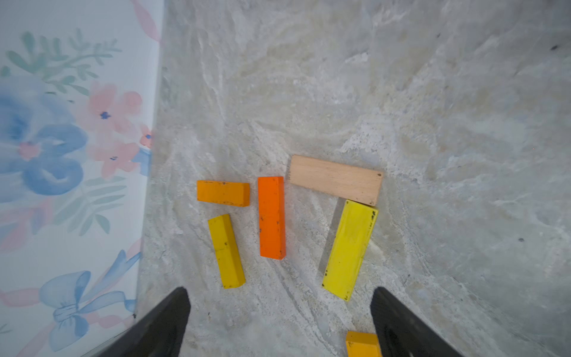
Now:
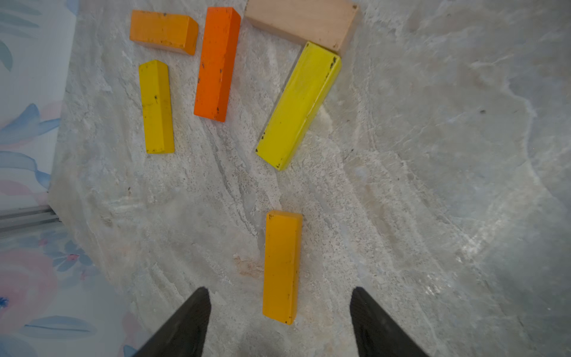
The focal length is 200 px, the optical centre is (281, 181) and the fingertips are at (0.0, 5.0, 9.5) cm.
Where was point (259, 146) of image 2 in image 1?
[324, 281]
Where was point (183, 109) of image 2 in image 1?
[247, 246]
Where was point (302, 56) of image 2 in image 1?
[345, 210]
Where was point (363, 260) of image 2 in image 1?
out of view
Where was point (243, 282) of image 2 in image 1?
out of view
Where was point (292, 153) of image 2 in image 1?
[355, 284]
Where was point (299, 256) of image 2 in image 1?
out of view
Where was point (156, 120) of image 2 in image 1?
[228, 260]
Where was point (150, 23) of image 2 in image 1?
[213, 189]
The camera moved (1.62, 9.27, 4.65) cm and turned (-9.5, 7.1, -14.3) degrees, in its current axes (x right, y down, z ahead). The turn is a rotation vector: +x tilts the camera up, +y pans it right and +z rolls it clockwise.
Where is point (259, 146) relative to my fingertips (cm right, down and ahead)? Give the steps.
Same point in image 1: (324, 281)
Lens distortion: small, but non-square pixels can throw off triangulation
Depth: about 17.0 cm
Right of the camera: about -1.9 cm
Down from the camera: about -2.8 cm
From the fingertips = (right, down, depth) - fingertips = (-1.9, -2.8, 17.0) - (0.0, 5.0, 9.5) = (-1.9, -7.8, 7.5) cm
If I closed now, would that point be between the fingertips? no
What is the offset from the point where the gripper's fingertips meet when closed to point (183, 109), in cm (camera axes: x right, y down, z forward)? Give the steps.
Same point in image 1: (247, 246)
Lens distortion: small, but non-square pixels can throw off triangulation
Depth: about 21.9 cm
Right of the camera: about -10.8 cm
Down from the camera: about -7.4 cm
From the fingertips = (right, down, depth) - fingertips = (-10.8, -7.4, 21.9) - (0.0, 5.0, 9.5) = (-10.8, -12.4, 12.4) cm
If I closed now, would that point be between the fingertips? no
